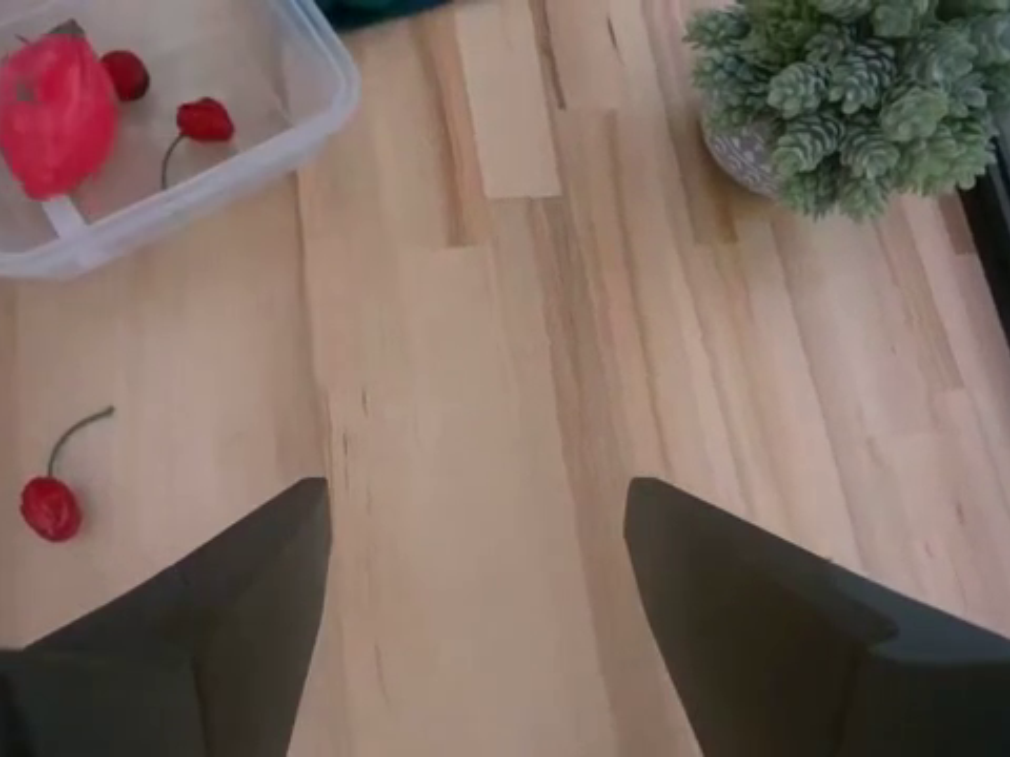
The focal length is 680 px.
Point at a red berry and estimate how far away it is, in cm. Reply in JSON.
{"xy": [123, 64], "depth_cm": 31.3}
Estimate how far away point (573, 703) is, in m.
0.298
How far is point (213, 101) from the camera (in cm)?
31.3
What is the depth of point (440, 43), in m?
0.365
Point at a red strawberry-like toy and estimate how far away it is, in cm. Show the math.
Position in the image: (53, 80)
Edge pixels: (17, 52), (89, 172)
Size in the image = sqrt((89 - 17)**2 + (172 - 52)**2) = 140 px
True size ~ 5.7 cm
Distance from the camera = focal length * true size / size in the image = 680 * 5.7 / 140 = 27.7 cm
